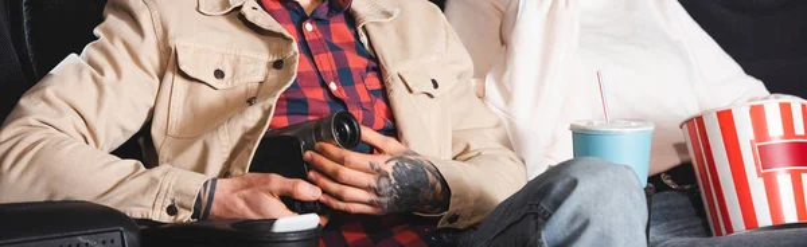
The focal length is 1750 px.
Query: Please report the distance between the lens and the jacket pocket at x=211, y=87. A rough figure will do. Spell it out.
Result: seven feet
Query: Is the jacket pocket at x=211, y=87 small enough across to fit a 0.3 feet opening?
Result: no
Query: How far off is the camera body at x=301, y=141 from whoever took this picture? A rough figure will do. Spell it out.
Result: seven feet
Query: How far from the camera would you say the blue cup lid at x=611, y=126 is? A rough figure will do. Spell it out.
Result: seven feet
